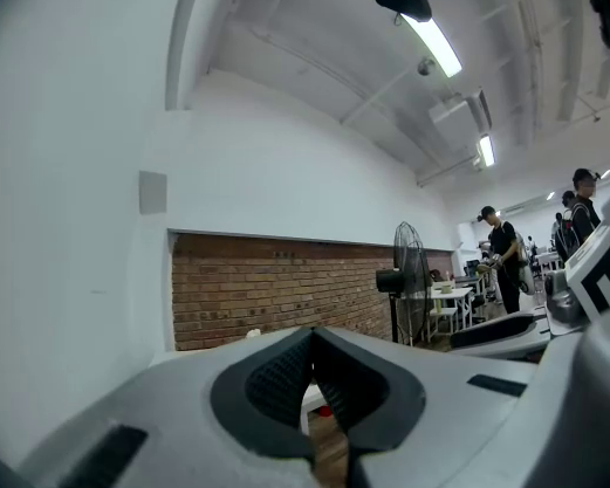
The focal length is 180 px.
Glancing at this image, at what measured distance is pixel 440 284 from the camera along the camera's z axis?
1.966 metres

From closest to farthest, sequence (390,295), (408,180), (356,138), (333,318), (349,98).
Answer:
(390,295) < (333,318) < (349,98) < (356,138) < (408,180)

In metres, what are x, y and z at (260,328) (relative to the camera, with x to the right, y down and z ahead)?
(-0.313, 0.590, 1.151)

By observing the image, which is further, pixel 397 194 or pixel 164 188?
pixel 397 194

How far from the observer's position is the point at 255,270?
48.95 inches

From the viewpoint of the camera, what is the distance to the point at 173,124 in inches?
31.07

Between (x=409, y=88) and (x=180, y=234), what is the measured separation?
9.881 feet

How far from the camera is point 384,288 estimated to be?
107.5 cm

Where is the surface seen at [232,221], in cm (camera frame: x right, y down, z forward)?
(-46.3, -14.1, 107.8)

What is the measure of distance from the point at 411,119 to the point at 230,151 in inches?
107.58

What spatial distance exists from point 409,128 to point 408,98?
60.2cm

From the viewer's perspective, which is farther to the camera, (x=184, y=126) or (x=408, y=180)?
(x=408, y=180)

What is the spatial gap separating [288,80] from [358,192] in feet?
4.940

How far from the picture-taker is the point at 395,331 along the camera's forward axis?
106.2 centimetres

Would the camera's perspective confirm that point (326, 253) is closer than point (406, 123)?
Yes

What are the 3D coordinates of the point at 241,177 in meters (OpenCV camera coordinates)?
(-0.452, -0.474, 1.174)

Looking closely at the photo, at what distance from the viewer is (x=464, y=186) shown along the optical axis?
12.010ft

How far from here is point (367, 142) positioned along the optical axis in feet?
7.864

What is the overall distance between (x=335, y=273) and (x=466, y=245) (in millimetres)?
5071

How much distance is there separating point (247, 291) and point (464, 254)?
5.773 metres

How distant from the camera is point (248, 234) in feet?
3.716

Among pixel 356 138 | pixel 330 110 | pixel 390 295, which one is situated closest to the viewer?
pixel 390 295

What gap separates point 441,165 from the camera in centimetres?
295.5
